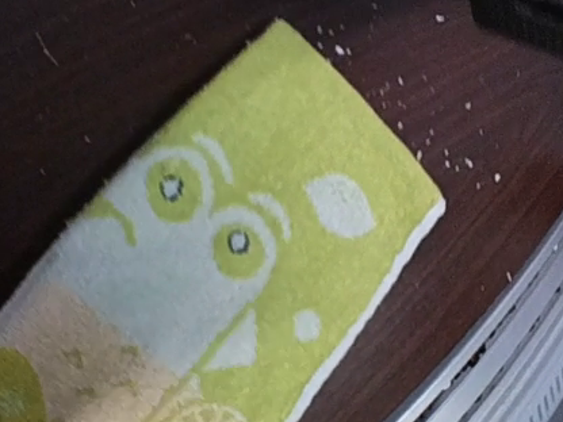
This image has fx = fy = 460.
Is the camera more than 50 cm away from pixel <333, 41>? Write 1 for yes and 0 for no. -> 0
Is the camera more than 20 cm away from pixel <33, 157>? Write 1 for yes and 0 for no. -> 0
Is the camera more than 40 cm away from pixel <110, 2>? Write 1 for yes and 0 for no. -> 0
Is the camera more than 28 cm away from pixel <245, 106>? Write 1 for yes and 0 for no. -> 0
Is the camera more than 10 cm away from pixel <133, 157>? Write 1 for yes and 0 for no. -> 1
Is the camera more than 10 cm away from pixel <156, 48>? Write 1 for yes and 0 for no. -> 1
